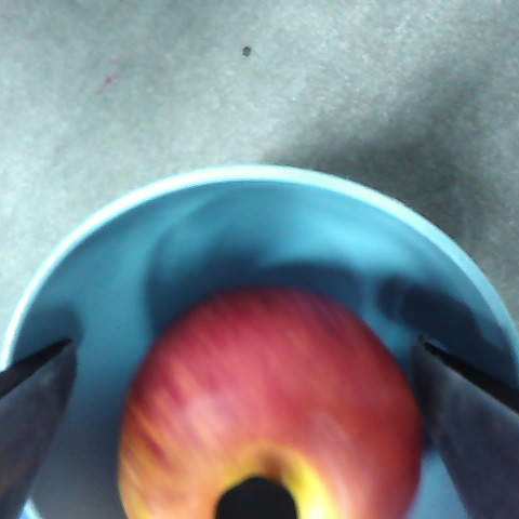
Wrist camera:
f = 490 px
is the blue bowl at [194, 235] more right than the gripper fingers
no

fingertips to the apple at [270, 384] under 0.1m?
yes

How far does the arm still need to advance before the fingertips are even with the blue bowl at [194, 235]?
about 1.5cm

